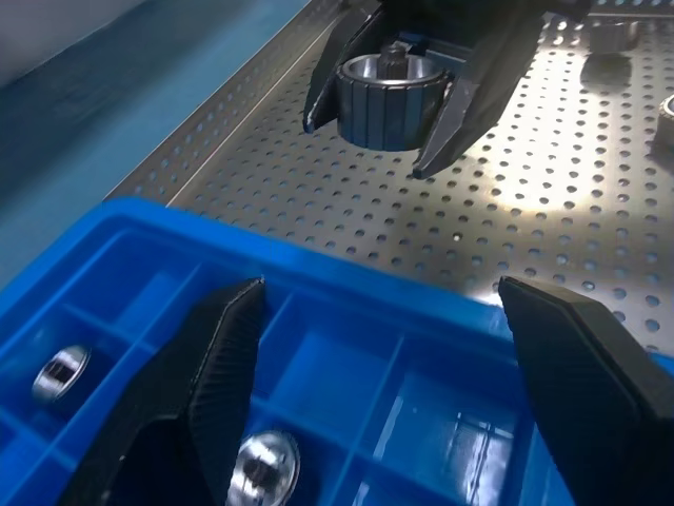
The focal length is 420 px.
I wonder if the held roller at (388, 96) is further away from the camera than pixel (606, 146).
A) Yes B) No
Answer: B
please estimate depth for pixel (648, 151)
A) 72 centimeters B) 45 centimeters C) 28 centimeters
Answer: C
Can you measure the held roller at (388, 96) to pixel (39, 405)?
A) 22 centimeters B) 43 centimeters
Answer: A
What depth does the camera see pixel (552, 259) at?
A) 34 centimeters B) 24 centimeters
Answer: B
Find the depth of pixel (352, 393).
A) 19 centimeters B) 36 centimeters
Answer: A
